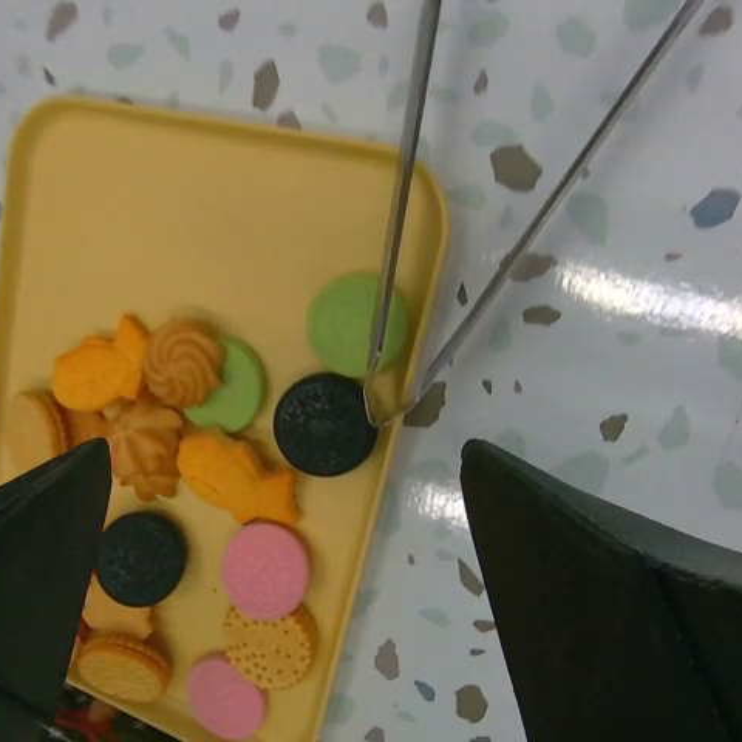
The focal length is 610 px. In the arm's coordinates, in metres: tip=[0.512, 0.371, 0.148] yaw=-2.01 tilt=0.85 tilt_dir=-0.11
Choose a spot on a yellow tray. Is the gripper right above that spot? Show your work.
Yellow tray: pixel (156, 215)
Where the gripper would land: (381, 400)
Gap right in the picture ~ -0.109 m
Gap up in the picture ~ 0.084 m
Picture right, in the arm's axes = (cos(yaw), sin(yaw)) = (cos(-2.01), sin(-2.01)) = (-0.425, -0.905)
Picture up, in the arm's axes = (-sin(yaw), cos(yaw)) = (0.905, -0.425)
Move = gap right * picture right + gap up * picture up = -0.109 * (-0.425, -0.905) + 0.084 * (0.905, -0.425) = (0.122, 0.063) m
Target = tip + move = (0.512, 0.371) + (0.122, 0.063) = (0.634, 0.434) m
Distance to move = sqrt(0.122**2 + 0.063**2) = 0.137 m
Lined up (within 0.02 m)? 0.137 >= 0.02, so no
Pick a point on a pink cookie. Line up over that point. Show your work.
Pink cookie: pixel (266, 563)
Where the gripper would land: (381, 400)
Gap right in the picture ~ -0.053 m
Gap up in the picture ~ -0.079 m
Picture right, in the arm's axes = (cos(yaw), sin(yaw)) = (cos(-2.01), sin(-2.01)) = (-0.425, -0.905)
Picture up, in the arm's axes = (-sin(yaw), cos(yaw)) = (0.905, -0.425)
Move = gap right * picture right + gap up * picture up = -0.053 * (-0.425, -0.905) + (-0.079) * (0.905, -0.425) = (-0.049, 0.082) m
Target = tip + move = (0.512, 0.371) + (-0.049, 0.082) = (0.463, 0.453) m
Distance to move = sqrt((-0.049)**2 + 0.082**2) = 0.096 m
Already lined up (within 0.02 m)? 0.096 >= 0.02, so no
